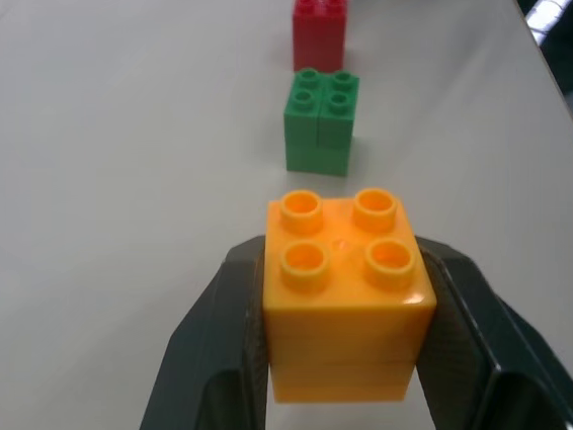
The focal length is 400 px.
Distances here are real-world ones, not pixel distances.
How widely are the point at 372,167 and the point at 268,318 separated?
14.4 cm

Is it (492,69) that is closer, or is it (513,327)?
(513,327)

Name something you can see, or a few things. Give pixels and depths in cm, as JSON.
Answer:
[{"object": "green cube", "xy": [321, 121], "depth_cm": 17.6}, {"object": "red cube", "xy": [319, 26], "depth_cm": 22.2}, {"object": "orange-yellow cube", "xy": [346, 291], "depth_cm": 7.2}]

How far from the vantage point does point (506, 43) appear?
26.0 centimetres

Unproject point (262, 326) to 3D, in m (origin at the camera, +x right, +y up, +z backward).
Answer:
(-0.004, -0.020, -0.073)

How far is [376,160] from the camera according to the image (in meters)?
0.204

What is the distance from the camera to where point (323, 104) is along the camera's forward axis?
0.180 metres

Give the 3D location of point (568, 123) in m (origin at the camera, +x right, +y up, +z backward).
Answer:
(0.156, 0.050, -0.217)

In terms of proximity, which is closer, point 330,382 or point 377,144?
point 330,382

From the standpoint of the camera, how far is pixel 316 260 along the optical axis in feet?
0.249

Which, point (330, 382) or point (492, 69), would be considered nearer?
point (330, 382)

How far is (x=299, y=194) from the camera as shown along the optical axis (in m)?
0.088

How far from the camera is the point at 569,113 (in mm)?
221

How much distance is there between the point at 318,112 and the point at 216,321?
131mm

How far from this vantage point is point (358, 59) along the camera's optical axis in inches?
9.98

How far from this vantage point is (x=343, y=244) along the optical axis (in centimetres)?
8.2

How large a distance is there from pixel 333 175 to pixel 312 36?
0.087 metres

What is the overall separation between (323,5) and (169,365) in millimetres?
220
